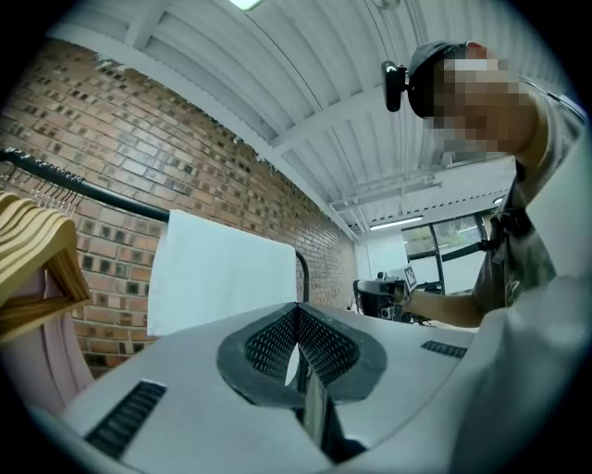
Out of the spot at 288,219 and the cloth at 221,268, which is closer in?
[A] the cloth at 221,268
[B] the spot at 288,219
[A] the cloth at 221,268
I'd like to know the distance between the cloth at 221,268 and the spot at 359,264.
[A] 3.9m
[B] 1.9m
[A] 3.9m
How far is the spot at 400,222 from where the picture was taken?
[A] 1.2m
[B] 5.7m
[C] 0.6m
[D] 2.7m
[D] 2.7m
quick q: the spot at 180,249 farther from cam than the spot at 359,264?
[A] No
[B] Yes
[A] No
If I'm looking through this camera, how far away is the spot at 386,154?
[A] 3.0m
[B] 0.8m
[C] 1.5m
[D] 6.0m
[C] 1.5m
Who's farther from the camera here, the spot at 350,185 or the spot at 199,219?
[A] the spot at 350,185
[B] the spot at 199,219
[A] the spot at 350,185
